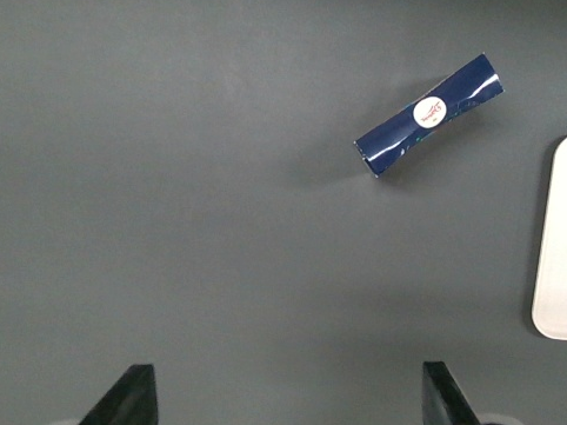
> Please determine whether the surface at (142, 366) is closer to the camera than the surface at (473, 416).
No.
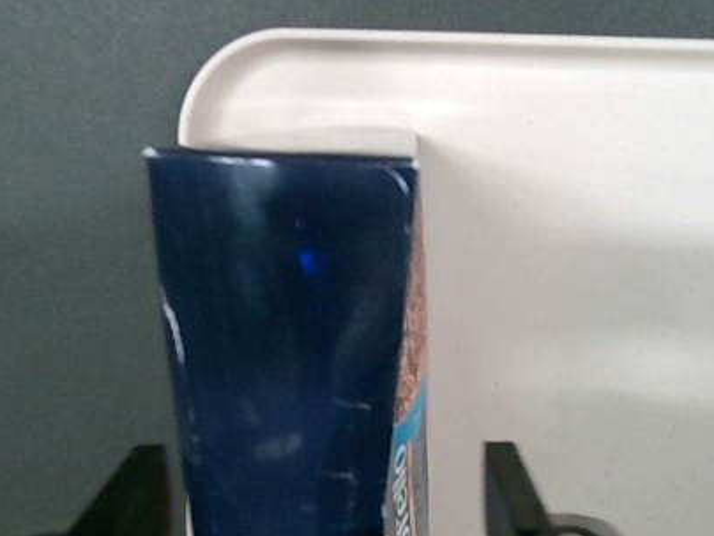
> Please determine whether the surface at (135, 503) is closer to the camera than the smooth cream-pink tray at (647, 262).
Yes.
